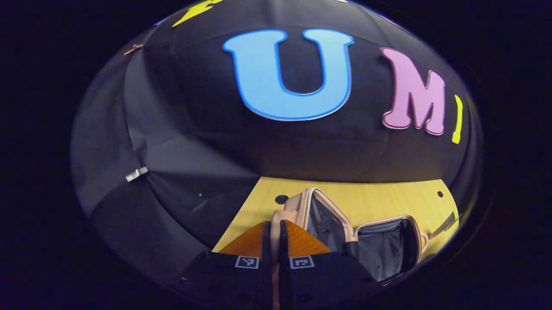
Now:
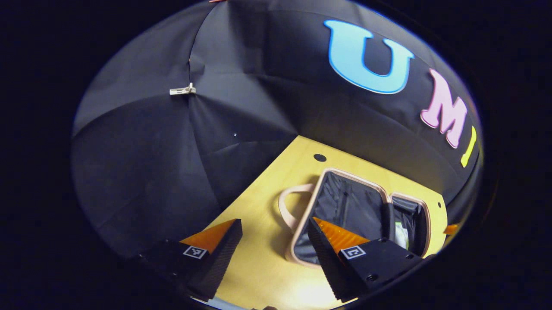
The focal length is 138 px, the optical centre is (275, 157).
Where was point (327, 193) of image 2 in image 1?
hidden
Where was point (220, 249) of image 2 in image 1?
on the gripper
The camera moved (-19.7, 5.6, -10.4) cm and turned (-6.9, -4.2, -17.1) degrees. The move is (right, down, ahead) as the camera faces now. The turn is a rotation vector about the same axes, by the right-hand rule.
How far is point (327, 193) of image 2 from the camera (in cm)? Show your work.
Same point in image 1: hidden, so can't triangulate
Estimated depth ≈ 32.5 cm
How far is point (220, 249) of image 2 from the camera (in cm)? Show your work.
Same point in image 1: it moves with the camera, so can't triangulate
Estimated depth ≈ 7.5 cm
